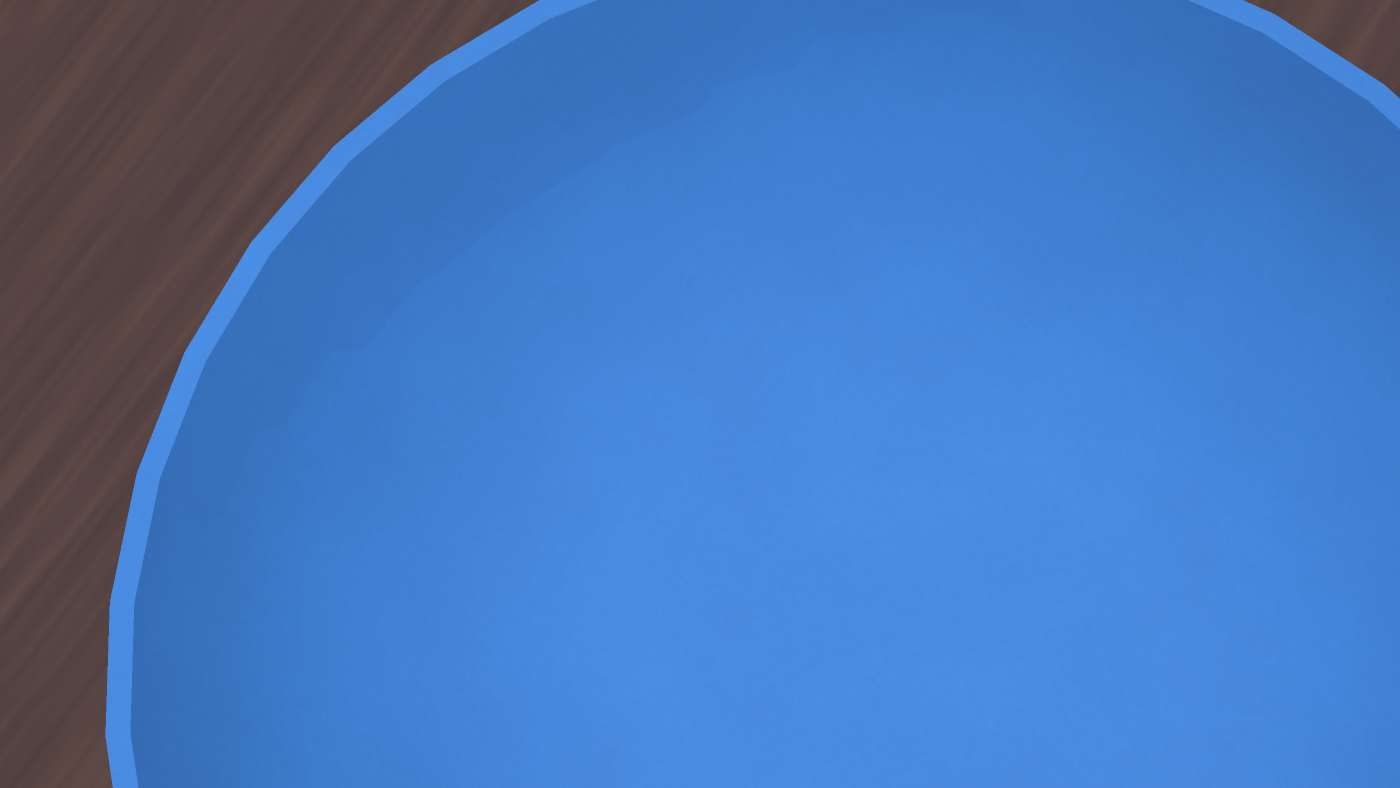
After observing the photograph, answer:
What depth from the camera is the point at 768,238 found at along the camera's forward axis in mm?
357

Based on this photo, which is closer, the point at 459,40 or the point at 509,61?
the point at 509,61

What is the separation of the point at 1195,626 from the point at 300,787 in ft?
0.401

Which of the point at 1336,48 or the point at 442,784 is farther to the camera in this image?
the point at 1336,48

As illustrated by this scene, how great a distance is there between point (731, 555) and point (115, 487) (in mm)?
91

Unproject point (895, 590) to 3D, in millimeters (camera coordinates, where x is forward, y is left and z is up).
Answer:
(354, -27, -27)

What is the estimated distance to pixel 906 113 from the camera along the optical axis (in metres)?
0.348

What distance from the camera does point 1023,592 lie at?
353mm

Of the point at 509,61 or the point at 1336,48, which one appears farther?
the point at 1336,48

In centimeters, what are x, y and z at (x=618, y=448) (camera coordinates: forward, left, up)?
(36.0, 1.2, -0.8)

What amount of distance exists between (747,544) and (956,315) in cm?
4.4

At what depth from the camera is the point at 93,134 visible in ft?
1.270

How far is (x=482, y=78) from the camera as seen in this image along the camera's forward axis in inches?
12.90

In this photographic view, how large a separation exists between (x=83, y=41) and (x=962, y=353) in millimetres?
144

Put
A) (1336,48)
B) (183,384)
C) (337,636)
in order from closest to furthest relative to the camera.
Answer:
(183,384) < (337,636) < (1336,48)

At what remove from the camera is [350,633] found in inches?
13.36

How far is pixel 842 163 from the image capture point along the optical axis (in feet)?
1.158

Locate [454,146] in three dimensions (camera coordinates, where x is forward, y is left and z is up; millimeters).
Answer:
(334, 32, 32)

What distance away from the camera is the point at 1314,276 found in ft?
1.105

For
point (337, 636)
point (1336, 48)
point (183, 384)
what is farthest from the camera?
point (1336, 48)

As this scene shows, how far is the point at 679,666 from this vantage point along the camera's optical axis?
0.353 meters

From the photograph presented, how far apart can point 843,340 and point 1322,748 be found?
8.6 cm

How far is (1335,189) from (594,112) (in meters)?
0.098
